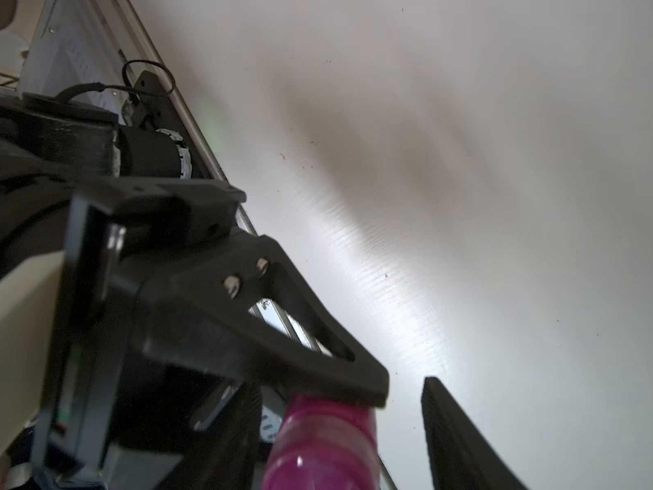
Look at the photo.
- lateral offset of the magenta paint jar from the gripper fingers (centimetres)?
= 0.4 to the left
